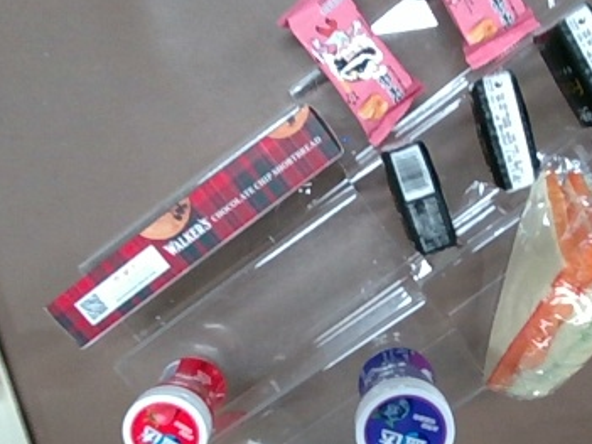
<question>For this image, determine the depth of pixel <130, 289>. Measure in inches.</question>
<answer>18.6</answer>
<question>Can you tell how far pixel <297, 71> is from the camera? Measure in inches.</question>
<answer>21.9</answer>
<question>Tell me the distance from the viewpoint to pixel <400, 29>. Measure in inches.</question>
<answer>21.3</answer>
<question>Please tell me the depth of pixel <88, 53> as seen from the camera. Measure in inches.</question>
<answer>22.5</answer>
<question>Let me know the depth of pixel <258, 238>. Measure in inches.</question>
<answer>22.0</answer>
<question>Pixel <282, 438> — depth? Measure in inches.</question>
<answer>22.9</answer>
